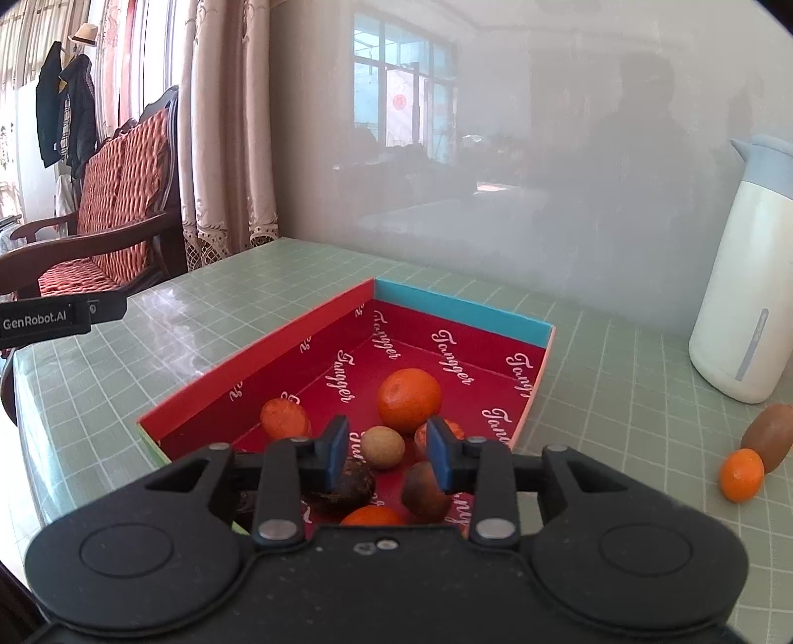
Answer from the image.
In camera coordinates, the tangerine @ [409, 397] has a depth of 0.222 metres.
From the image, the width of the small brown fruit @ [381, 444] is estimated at 0.025 metres.
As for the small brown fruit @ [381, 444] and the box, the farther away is the box.
